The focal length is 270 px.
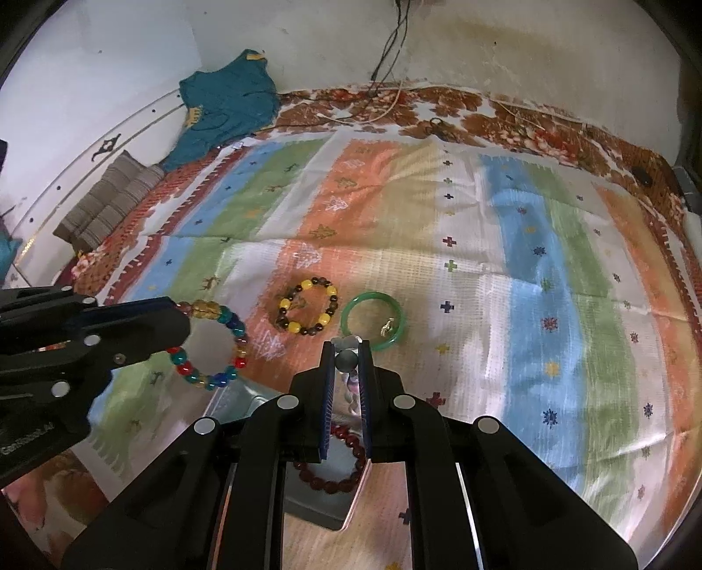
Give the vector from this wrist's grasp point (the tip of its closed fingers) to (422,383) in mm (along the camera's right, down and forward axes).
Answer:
(71, 61, 123)

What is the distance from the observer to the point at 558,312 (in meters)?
0.270

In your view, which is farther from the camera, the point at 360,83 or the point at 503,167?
the point at 360,83

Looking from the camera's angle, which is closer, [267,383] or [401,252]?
[267,383]

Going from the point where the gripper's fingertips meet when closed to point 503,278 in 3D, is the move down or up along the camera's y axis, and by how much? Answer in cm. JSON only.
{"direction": "up", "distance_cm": 4.7}

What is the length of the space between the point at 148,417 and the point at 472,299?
0.427 metres

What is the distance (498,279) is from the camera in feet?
0.993

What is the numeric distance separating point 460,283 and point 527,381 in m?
0.144

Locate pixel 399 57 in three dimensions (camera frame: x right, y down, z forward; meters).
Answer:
(0.171, -0.794, 0.669)

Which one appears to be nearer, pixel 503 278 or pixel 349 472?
pixel 349 472

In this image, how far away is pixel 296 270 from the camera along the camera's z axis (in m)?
0.362

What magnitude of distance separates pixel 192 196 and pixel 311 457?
672 millimetres

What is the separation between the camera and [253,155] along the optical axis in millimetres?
626

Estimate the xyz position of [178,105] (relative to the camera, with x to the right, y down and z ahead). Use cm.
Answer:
(-72.8, -76.8, 77.2)

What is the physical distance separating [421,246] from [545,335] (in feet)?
0.671

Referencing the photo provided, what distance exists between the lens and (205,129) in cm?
70.3

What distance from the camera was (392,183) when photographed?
0.465m

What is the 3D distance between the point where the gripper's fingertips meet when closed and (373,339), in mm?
168

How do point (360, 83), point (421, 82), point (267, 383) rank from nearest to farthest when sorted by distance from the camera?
point (267, 383), point (421, 82), point (360, 83)

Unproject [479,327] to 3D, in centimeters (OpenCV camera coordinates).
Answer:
(14.5, 4.5, 27.8)

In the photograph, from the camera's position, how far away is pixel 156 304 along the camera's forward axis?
0.327ft

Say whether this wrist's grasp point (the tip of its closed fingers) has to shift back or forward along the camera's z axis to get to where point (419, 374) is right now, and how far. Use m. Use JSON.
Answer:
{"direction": "forward", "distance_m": 0.131}

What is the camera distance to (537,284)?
29.7cm

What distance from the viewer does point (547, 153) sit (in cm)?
53.0

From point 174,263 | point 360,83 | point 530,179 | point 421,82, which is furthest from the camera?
point 360,83

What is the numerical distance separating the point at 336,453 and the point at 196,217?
50.7 centimetres

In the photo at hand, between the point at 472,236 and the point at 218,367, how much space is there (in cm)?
38.2
